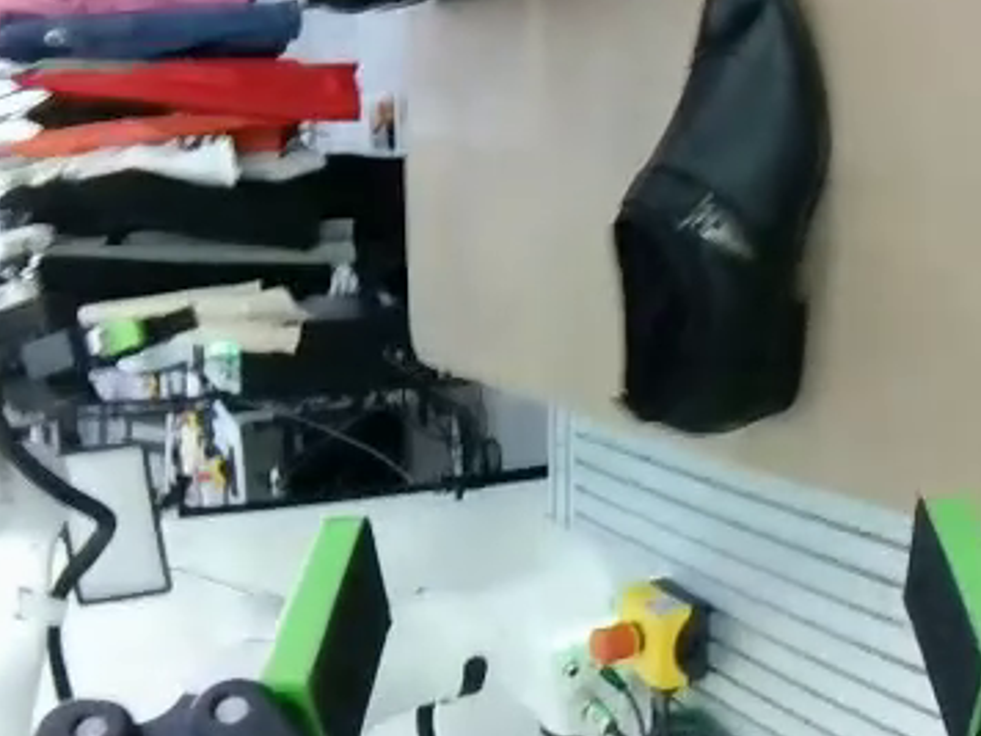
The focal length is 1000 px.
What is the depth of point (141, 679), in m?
1.046
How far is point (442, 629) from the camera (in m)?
0.911
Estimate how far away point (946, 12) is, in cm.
47.2
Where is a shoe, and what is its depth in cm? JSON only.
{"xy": [717, 210], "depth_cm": 52.7}
